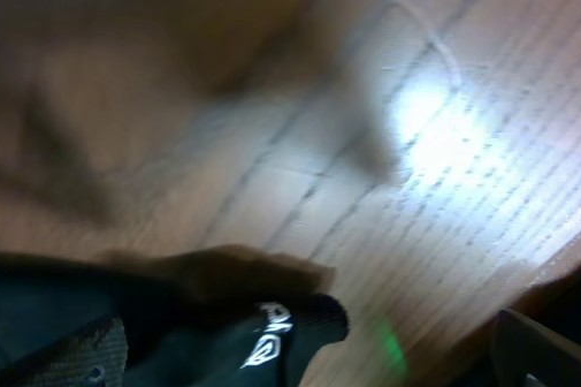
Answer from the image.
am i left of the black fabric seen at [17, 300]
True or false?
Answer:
False
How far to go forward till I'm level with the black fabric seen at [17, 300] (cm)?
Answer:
Approximately 2.3 cm
